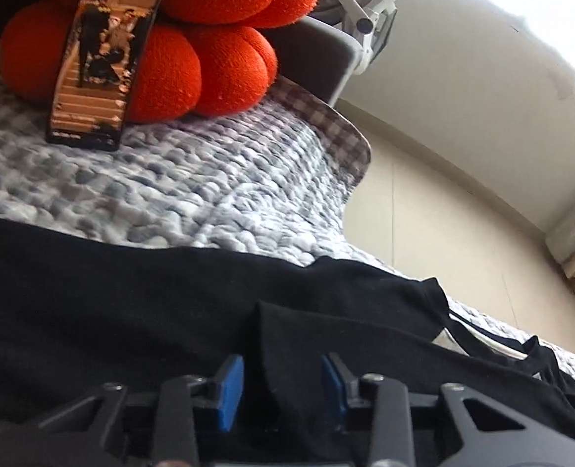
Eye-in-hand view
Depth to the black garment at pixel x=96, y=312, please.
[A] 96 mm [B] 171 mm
B
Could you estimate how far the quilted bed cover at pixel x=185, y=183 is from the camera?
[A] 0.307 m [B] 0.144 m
A
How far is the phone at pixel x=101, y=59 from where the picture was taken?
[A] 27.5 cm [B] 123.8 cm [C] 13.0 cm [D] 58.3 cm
A
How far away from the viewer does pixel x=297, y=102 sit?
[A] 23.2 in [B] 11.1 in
A
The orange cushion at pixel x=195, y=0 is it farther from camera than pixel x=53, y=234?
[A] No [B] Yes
B
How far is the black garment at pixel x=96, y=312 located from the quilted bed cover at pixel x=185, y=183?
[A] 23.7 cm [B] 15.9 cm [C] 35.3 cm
B
